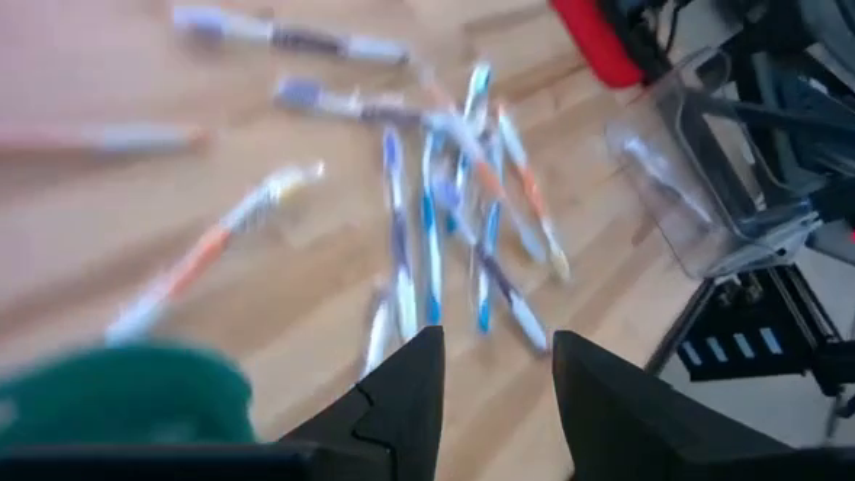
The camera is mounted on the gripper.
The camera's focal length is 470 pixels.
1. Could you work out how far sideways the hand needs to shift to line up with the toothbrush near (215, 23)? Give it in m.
It comes to 0.184 metres left.
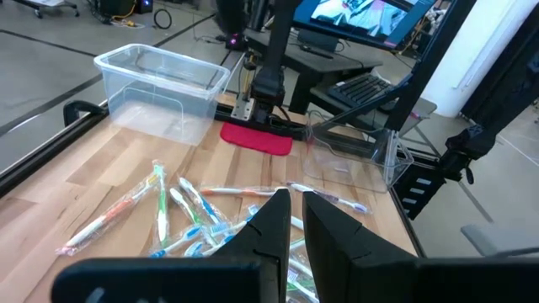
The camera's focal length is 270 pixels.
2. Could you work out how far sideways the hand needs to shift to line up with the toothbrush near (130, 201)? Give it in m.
It comes to 0.250 metres left.
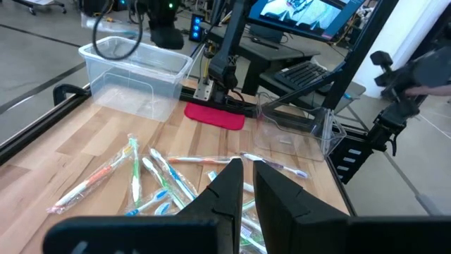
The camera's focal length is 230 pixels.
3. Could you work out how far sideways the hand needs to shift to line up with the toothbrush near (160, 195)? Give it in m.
It comes to 0.139 metres left.
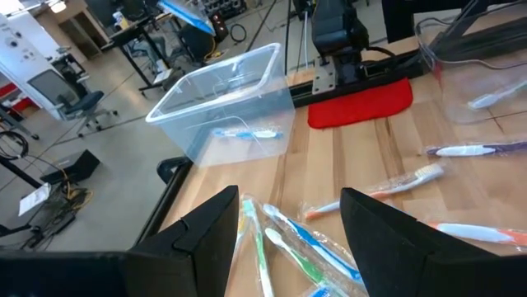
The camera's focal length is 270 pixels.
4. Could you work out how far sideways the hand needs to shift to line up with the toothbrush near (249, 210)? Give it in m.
It comes to 0.036 metres left.
